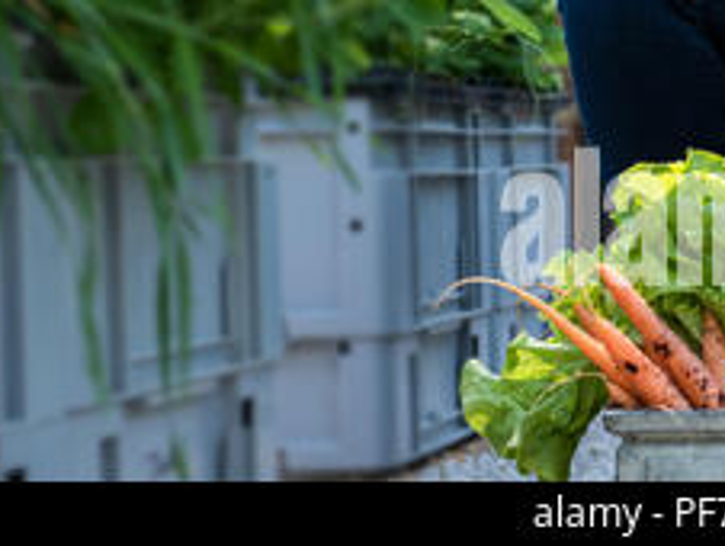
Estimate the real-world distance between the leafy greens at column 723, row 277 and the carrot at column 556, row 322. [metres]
0.15

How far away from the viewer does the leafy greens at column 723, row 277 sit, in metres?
2.10

